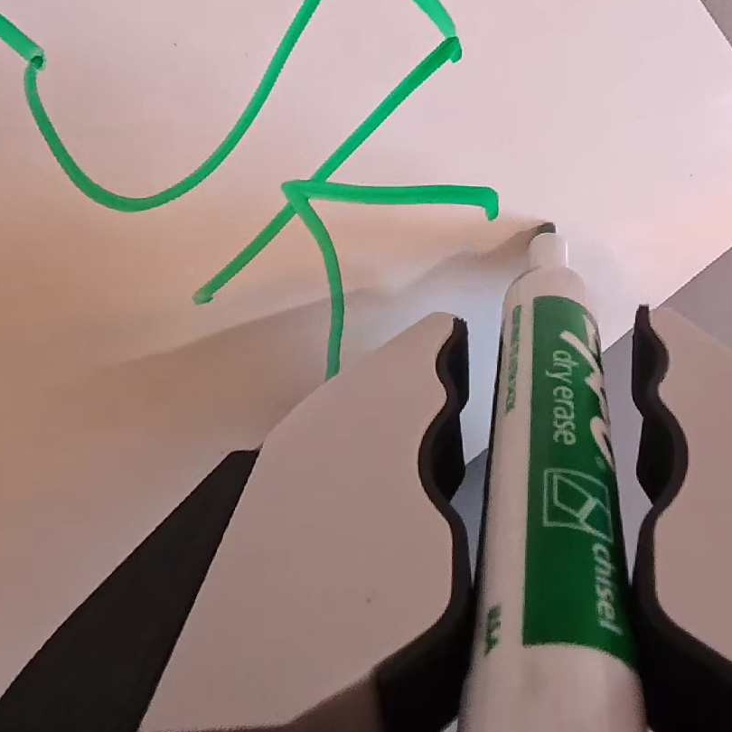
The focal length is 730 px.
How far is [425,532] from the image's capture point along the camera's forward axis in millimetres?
83

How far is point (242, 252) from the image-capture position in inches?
6.50

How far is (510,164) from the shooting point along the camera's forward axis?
0.15 meters

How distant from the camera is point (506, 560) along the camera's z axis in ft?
0.25
